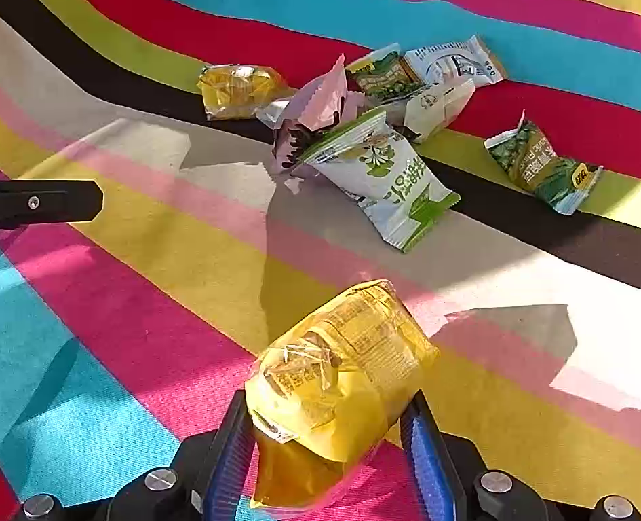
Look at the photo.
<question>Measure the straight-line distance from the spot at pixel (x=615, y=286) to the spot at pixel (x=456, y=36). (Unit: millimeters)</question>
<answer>240 mm.</answer>
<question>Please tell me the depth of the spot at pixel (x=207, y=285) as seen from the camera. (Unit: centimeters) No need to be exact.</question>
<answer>18 cm.</answer>
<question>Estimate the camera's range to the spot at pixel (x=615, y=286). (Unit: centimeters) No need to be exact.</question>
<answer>17 cm.</answer>
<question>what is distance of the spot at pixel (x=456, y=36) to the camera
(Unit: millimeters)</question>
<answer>300 mm.</answer>
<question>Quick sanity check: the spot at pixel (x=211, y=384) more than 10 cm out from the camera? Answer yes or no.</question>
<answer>Yes.</answer>
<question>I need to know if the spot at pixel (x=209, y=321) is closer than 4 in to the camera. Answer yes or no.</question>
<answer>No.</answer>
